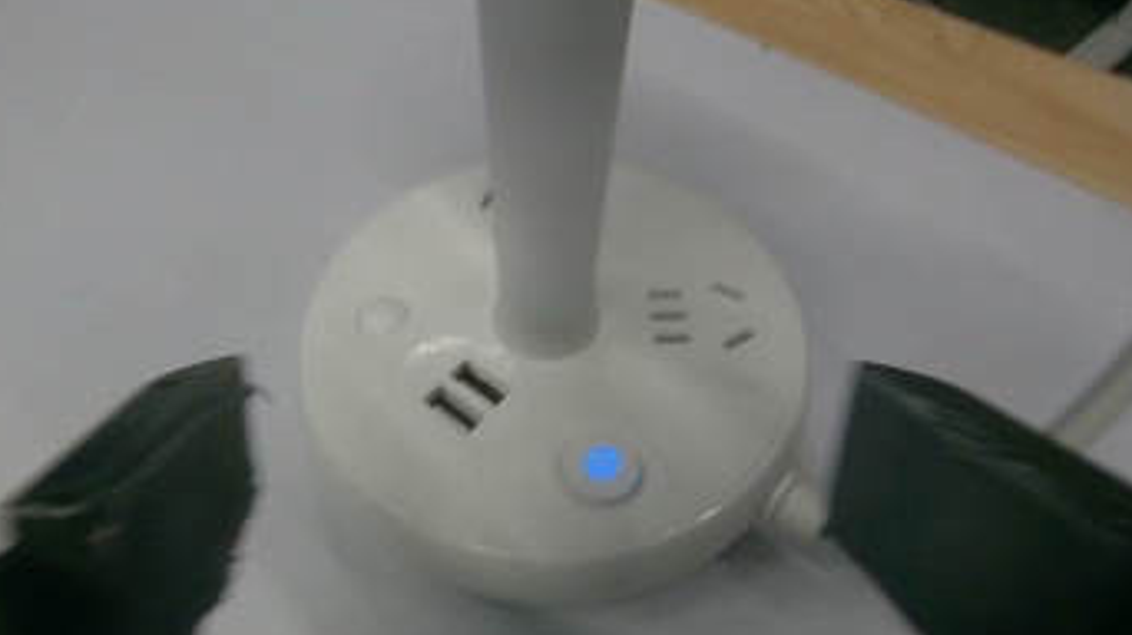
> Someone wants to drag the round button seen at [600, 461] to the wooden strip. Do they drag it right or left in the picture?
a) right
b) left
a
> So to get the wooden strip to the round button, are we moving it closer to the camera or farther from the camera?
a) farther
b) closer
b
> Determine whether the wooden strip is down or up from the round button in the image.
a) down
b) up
b
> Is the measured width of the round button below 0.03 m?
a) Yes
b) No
a
